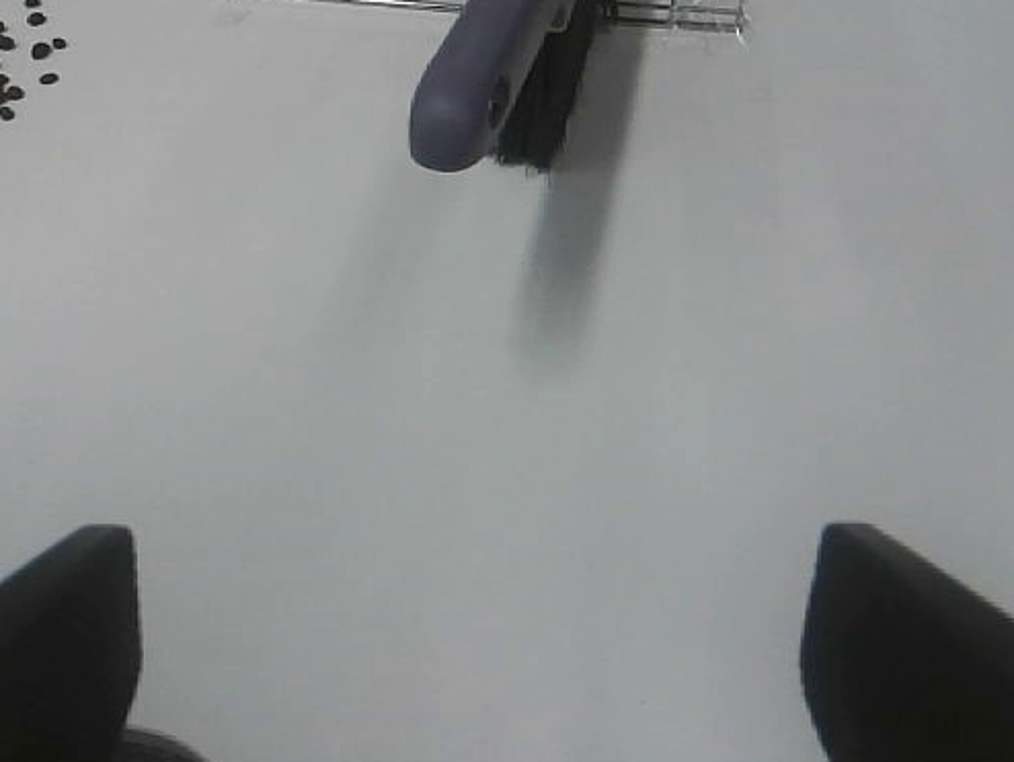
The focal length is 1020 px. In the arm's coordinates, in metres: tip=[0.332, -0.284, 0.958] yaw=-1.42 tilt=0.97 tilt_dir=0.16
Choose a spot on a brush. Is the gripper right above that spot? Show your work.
Brush: at (524, 7)
Where the gripper would land: below the picture
Error right in the picture ≈ 0.020 m
Error up in the picture ≈ 0.254 m
Picture right, in the arm's axes = (cos(yaw), sin(yaw)) = (cos(-1.42), sin(-1.42)) = (0.150, -0.989)
Picture up, in the arm's axes = (-sin(yaw), cos(yaw)) = (0.989, 0.150)
Move = error right · picture right + error up · picture up = 0.020 · (0.150, -0.989) + 0.254 · (0.989, 0.150) = (0.254, 0.018) m
Target = tip + move = (0.332, -0.284) + (0.254, 0.018) = (0.586, -0.266) m
Length of the move = √(0.254² + 0.018²) = 0.255 m
Lined up (within 0.02 m)? 0.255 ≥ 0.02, so no
